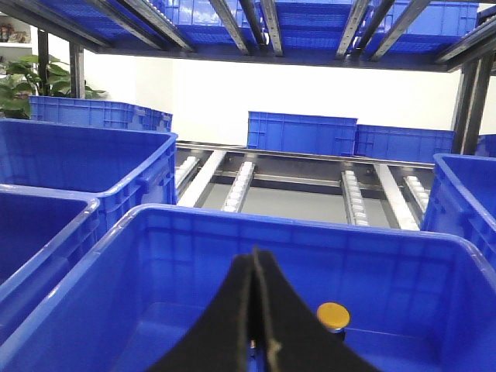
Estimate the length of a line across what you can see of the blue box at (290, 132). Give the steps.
Actual size ~ 41.4 cm
Edges: (248, 130), (354, 137)
Size in pixels = sqrt((354 - 248)**2 + (137 - 130)**2) = 106 px
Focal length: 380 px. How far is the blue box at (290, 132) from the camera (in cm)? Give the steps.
Distance = focal length * actual size / size in pixels = 380 * 41.4 / 106 = 148.4 cm
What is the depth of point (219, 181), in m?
1.170
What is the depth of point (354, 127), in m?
1.483
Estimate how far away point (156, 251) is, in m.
0.534
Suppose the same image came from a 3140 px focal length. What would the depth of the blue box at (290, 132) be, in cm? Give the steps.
Distance = focal length * actual size / size in pixels = 3140 * 41.4 / 106 = 1226.4 cm
